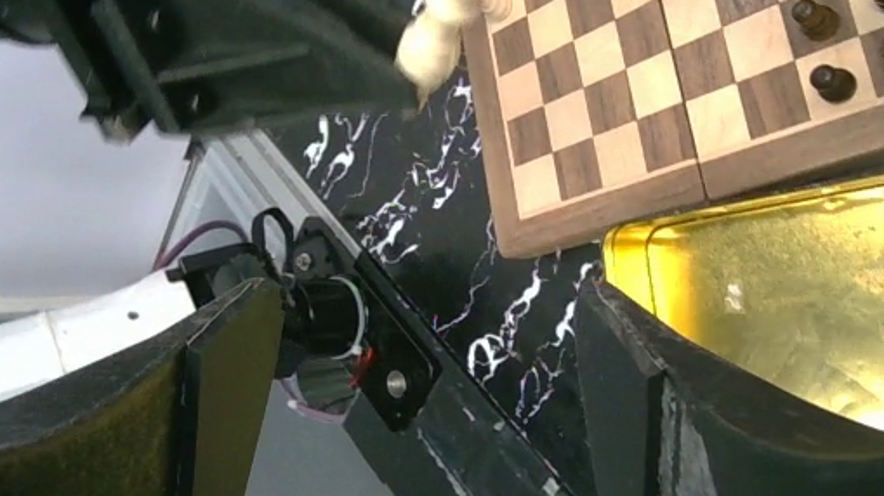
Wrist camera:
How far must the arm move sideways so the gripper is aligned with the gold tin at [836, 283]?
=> right by 0.190 m
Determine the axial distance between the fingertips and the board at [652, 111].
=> 0.220 m
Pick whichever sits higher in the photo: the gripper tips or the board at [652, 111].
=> the board at [652, 111]
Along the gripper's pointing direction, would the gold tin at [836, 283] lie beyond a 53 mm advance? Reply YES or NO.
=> YES
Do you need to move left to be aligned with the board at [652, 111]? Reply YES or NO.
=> NO
